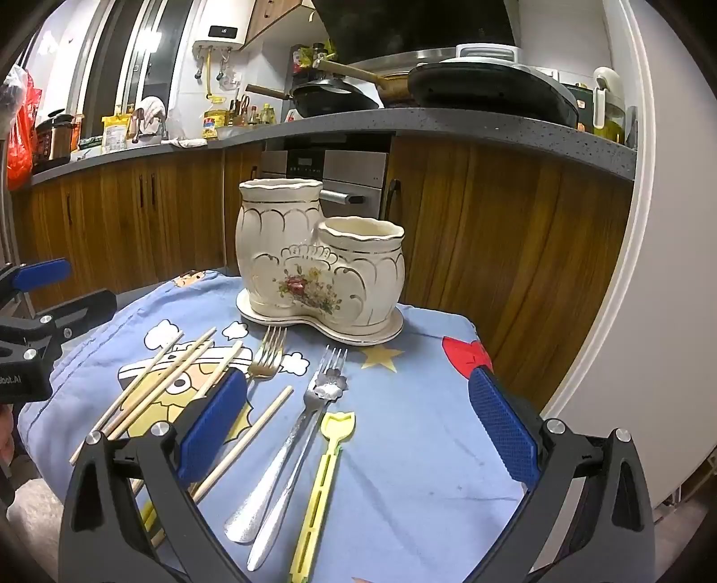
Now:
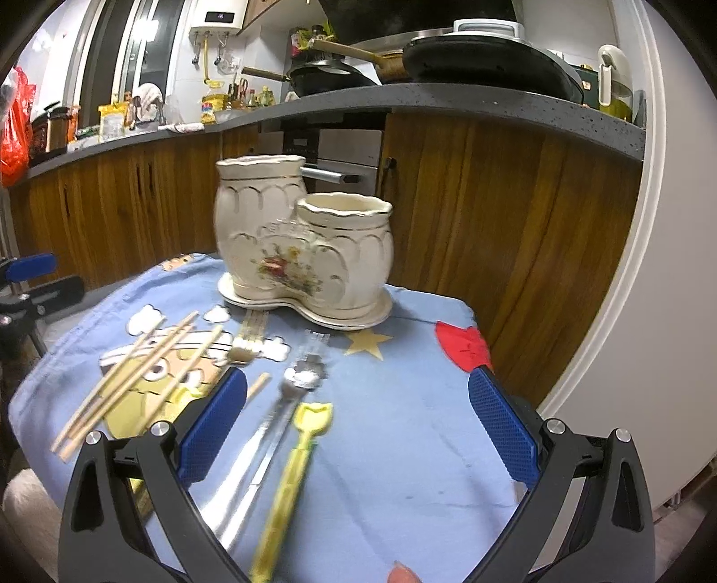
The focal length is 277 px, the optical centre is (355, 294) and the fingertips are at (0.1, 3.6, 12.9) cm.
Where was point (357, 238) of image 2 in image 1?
[375, 260]
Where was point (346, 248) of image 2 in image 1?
[365, 270]
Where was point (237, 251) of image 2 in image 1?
[259, 271]
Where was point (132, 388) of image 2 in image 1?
[155, 401]
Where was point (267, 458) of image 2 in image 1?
[297, 464]
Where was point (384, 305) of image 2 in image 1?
[396, 322]
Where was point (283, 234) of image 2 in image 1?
[305, 255]
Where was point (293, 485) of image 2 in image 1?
[324, 488]
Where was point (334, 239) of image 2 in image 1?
[354, 262]
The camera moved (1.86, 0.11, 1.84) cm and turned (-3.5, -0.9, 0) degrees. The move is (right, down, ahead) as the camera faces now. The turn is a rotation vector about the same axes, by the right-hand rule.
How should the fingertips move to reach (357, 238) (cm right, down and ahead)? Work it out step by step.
Match in image 1: (375, 260)
Lens distortion: small
With the camera's turn undone = (375, 260) rotated by (3.5, 0.9, 0) degrees = (380, 243)
Disparity in x = 380 - 357 = 23 px
Pixels from centre = 380 - 355 = 25 px
Depth = (focal length * move right - pixels from centre * move ahead) / disparity = (277 * 1.86 - 25 * 1.84) / 23 = (515.22 - 46) / 23 = 469.22 / 23 = 20.4 cm
Right of the camera = (x - centre x) * depth / focal length = (357 - 355) * 20.4 / 277 = 0.1 cm
Down from the camera = (y - centre y) * depth / focal length = (238 - 294) * 20.4 / 277 = -4.1 cm
Offset = (right, down, depth) - fingertips = (0.1, -4.1, 20.4) - (0.1, 3.6, 12.9) = (0.0, -7.7, 7.5) cm
Between the fingers? no
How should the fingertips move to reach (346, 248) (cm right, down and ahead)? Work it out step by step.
Match in image 1: (365, 270)
Lens distortion: small
With the camera's turn undone = (365, 270) rotated by (3.5, 0.9, 0) degrees = (369, 253)
Disparity in x = 369 - 346 = 23 px
Pixels from centre = 369 - 355 = 14 px
Depth = (focal length * move right - pixels from centre * move ahead) / disparity = (277 * 1.86 - 14 * 1.84) / 23 = (515.22 - 25.76) / 23 = 489.46 / 23 = 21.3 cm
Right of the camera = (x - centre x) * depth / focal length = (346 - 355) * 21.3 / 277 = -0.7 cm
Down from the camera = (y - centre y) * depth / focal length = (248 - 294) * 21.3 / 277 = -3.5 cm
Offset = (right, down, depth) - fingertips = (-0.7, -3.5, 21.3) - (0.1, 3.6, 12.9) = (-0.8, -7.1, 8.4) cm
Between the fingers? no
